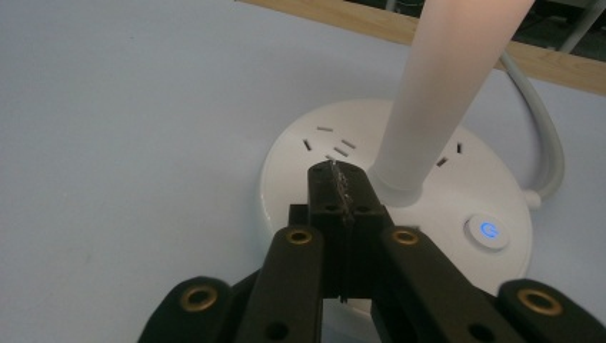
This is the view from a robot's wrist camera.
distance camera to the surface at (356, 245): 0.076 m.
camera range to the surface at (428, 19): 0.076 m.
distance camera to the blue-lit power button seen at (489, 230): 0.120 m.
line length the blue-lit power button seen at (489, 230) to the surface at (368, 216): 0.074 m.
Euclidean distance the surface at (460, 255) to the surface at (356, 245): 0.063 m.
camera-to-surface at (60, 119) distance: 0.189 m.
